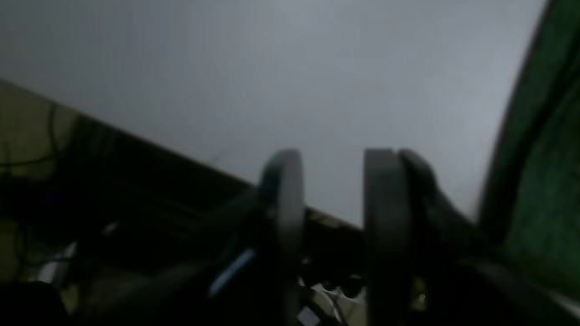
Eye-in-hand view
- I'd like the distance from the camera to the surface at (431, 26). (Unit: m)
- About 0.173 meters
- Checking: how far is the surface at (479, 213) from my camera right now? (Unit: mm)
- About 163 millimeters
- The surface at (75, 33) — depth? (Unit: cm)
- About 18.9 centimeters
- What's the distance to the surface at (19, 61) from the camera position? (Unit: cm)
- About 19.0 centimeters
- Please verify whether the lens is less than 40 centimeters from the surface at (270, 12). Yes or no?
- Yes
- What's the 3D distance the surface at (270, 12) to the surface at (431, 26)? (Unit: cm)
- About 6.2 centimeters
